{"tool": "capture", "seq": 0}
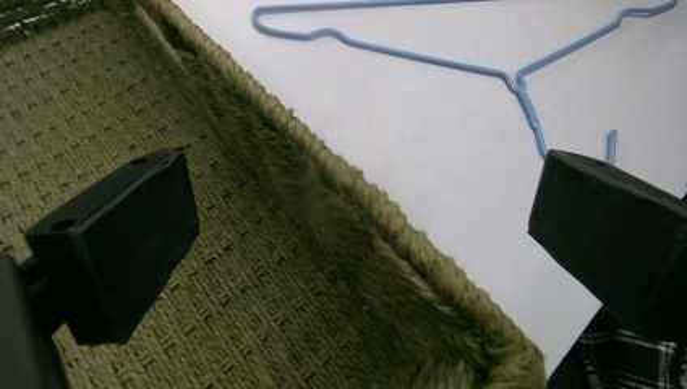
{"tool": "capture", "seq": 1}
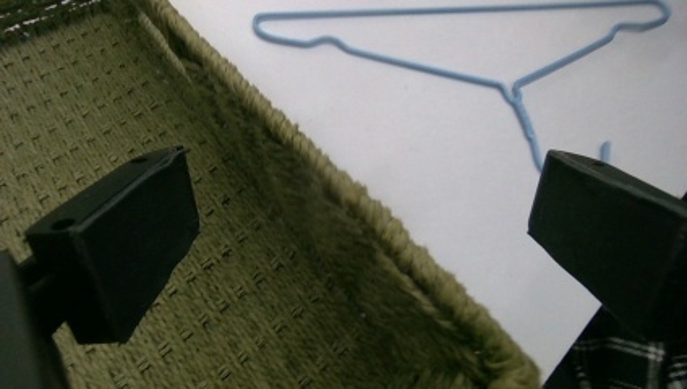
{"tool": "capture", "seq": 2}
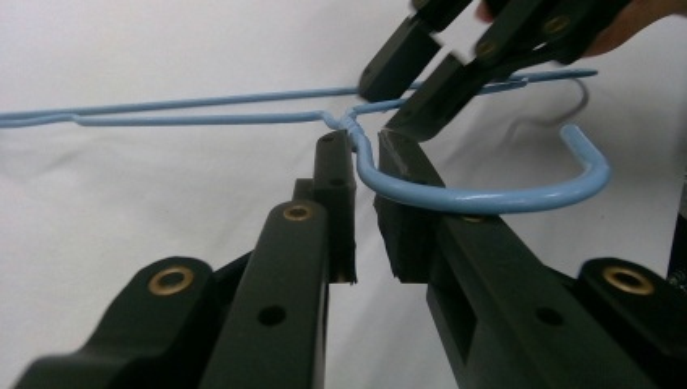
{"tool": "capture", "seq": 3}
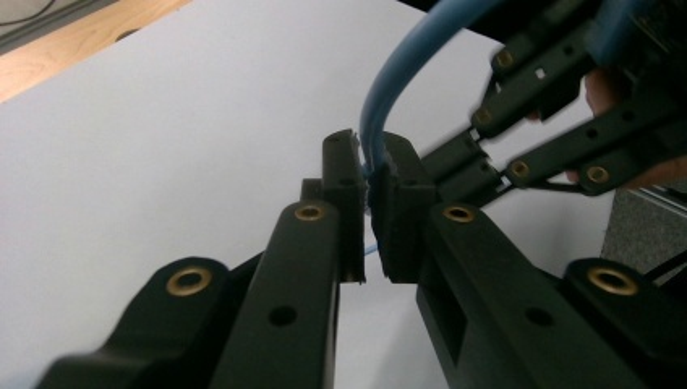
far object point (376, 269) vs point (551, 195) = point (551, 195)
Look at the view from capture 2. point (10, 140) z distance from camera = 20.4 centimetres
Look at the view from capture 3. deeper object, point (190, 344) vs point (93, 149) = point (93, 149)
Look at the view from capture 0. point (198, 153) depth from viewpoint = 22.8 centimetres
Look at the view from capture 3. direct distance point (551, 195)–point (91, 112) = 42.1 centimetres
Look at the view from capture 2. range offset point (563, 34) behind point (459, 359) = 4.9 centimetres
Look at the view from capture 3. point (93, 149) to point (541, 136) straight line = 41.3 centimetres
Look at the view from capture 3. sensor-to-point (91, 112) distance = 32.1 centimetres
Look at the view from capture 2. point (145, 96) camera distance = 23.1 centimetres
